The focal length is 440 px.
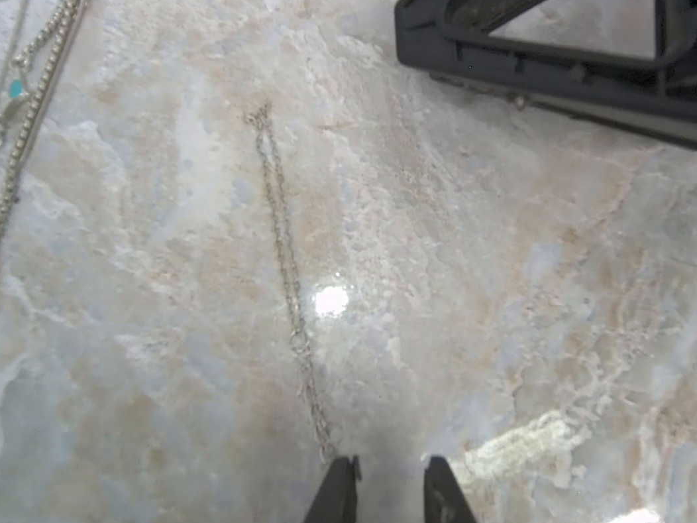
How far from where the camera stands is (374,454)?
4.38 inches

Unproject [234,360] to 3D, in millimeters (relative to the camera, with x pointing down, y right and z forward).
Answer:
(22, -27, 115)

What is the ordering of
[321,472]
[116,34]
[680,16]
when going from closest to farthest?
1. [680,16]
2. [321,472]
3. [116,34]

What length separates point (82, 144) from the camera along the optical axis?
0.411 ft

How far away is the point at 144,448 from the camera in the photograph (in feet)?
0.364

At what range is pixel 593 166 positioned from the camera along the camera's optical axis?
0.127 meters

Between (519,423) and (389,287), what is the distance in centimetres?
4.6

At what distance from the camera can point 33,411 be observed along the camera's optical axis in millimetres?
112

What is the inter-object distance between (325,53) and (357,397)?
93mm

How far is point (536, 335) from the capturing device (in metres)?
0.117

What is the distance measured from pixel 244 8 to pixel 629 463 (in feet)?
0.530

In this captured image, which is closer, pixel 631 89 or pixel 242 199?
pixel 631 89

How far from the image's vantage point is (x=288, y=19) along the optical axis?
13.5cm

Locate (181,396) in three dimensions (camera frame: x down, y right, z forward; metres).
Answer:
(0.030, -0.039, 0.113)

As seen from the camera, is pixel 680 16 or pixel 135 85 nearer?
pixel 680 16

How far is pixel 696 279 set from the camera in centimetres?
12.1

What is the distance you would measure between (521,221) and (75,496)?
12.5 centimetres
